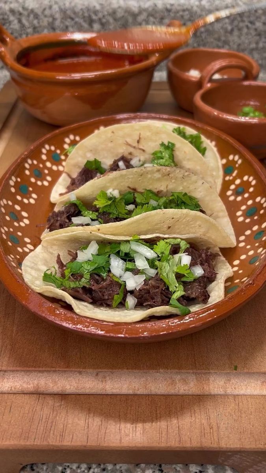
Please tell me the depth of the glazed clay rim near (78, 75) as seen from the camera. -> 45.7 cm.
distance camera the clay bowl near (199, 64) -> 55.7 cm.
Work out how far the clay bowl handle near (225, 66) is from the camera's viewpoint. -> 48.1 cm.
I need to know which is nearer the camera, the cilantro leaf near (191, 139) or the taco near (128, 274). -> The taco.
